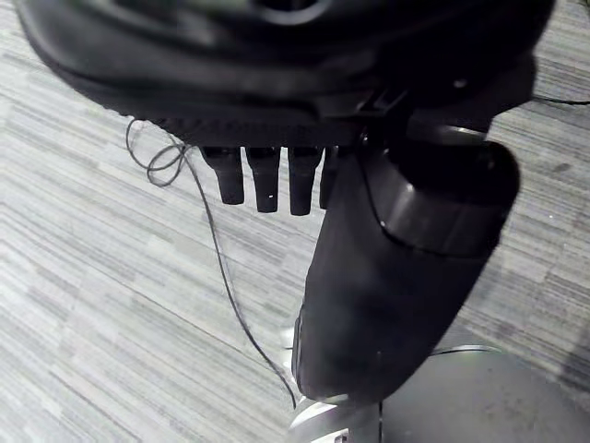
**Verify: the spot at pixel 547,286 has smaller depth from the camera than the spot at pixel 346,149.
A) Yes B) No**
B

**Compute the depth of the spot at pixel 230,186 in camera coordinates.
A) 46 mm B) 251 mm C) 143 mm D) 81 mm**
C

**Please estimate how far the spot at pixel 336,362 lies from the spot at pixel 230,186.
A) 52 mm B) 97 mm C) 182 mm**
B

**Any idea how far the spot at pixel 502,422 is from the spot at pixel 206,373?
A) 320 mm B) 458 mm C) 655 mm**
C

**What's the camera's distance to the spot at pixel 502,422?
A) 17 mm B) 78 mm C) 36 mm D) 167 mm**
D

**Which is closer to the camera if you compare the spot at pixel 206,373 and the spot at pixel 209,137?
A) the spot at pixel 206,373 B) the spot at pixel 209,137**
B

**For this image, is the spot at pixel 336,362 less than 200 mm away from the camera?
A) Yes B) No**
A

